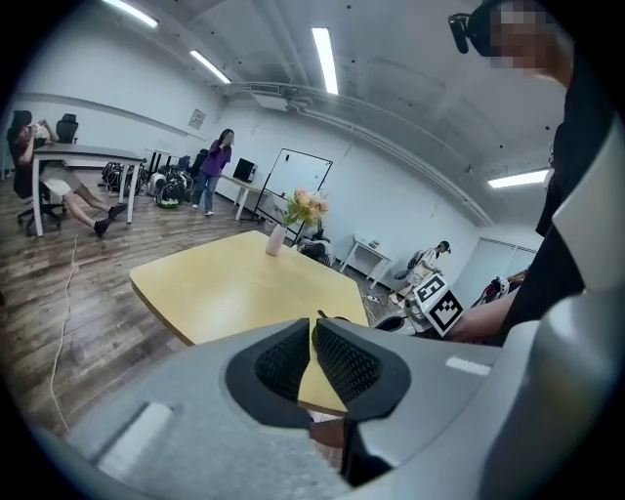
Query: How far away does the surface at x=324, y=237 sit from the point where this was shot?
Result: around 3.45 metres
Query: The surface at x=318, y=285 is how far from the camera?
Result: around 0.56 metres
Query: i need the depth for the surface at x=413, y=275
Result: around 2.78 metres
